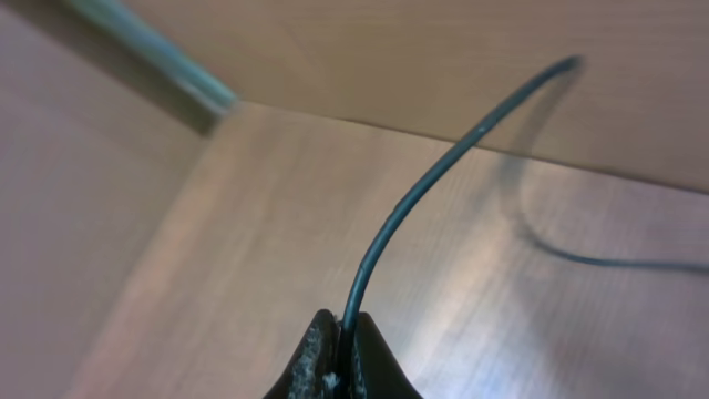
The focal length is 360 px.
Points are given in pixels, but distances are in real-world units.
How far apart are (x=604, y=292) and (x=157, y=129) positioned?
483 mm

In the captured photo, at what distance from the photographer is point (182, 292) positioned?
0.40 metres

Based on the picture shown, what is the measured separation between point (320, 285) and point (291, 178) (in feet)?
0.41

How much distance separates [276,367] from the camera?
312 millimetres

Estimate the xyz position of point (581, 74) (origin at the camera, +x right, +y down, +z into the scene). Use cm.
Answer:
(11.1, -6.0, 17.3)

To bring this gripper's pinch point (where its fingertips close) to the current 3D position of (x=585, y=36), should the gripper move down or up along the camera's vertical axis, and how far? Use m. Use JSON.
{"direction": "up", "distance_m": 0.104}

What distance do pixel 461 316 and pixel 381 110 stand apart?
0.18 metres

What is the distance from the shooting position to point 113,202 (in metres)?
0.43

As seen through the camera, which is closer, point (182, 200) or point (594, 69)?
point (594, 69)

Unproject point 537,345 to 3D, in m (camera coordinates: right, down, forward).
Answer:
(0.119, 0.094, 0.228)

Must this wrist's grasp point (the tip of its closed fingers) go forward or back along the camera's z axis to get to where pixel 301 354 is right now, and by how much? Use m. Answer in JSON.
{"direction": "back", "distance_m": 0.024}

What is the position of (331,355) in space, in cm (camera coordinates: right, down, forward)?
(-0.4, 3.1, 7.0)

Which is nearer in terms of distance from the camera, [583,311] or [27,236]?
[583,311]

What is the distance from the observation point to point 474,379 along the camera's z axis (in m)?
0.24

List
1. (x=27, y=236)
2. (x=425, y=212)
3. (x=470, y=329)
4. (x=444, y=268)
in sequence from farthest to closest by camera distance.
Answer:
(x=27, y=236) → (x=425, y=212) → (x=444, y=268) → (x=470, y=329)

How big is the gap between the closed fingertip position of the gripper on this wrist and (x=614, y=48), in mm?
159

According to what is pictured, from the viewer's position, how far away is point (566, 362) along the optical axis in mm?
218

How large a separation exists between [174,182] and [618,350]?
1.610 feet

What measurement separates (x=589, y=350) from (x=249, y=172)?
359mm

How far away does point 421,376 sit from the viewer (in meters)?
0.25

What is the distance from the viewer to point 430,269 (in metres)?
0.28

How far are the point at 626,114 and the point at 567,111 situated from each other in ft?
0.09

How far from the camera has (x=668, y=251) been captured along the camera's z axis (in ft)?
0.70

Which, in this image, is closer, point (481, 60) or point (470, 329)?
point (481, 60)

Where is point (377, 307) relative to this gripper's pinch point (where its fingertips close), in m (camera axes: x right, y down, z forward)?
(0.021, 0.053, 0.194)

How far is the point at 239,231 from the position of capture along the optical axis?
39.6 centimetres

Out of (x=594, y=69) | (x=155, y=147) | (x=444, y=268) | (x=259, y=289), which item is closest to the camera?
(x=594, y=69)
